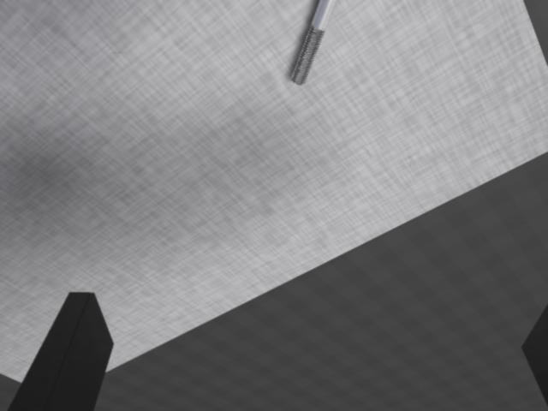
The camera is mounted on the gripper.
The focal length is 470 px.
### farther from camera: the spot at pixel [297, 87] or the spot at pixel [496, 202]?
the spot at pixel [496, 202]

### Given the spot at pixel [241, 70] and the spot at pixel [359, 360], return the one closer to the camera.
the spot at pixel [241, 70]

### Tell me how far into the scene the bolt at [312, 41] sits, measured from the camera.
17.4 centimeters

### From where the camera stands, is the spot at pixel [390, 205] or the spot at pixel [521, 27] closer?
the spot at pixel [521, 27]

